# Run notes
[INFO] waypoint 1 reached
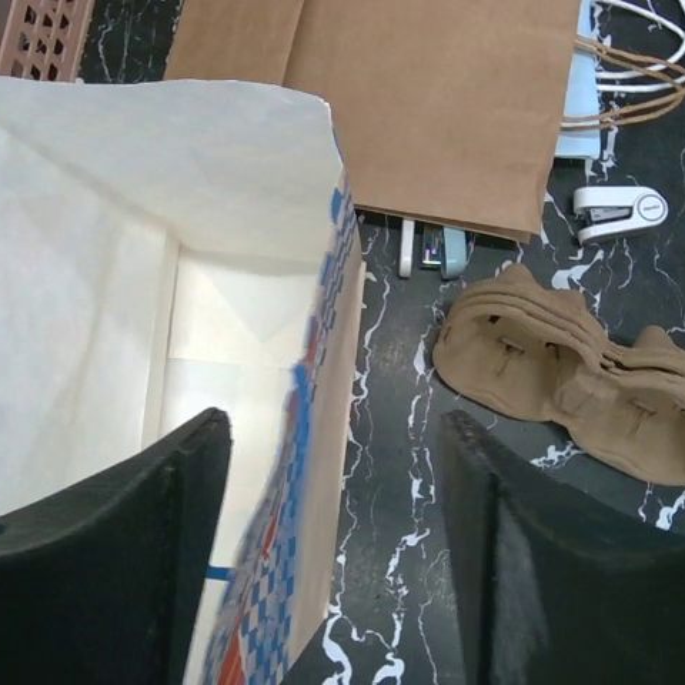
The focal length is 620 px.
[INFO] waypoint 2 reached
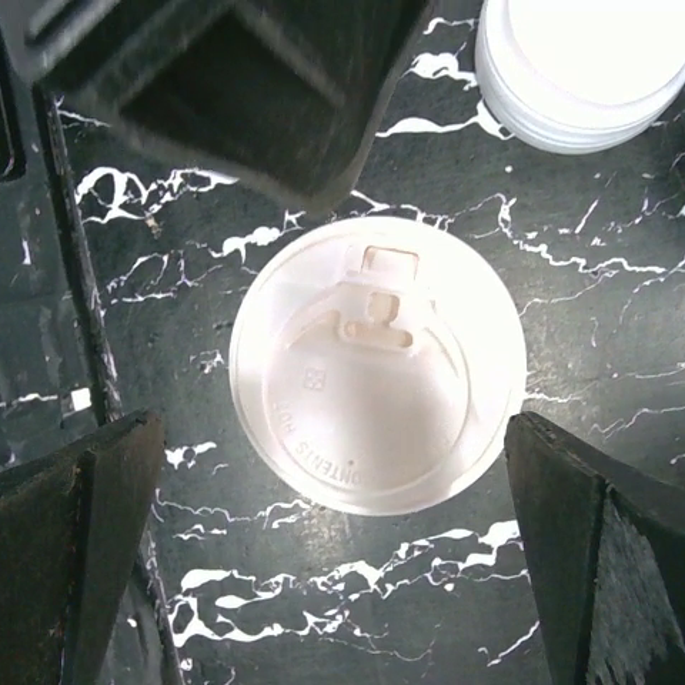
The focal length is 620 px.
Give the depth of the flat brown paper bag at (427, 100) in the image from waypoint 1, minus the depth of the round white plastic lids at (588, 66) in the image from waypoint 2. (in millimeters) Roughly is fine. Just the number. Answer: 222
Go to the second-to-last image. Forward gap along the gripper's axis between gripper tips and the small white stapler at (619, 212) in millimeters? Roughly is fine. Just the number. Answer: 301
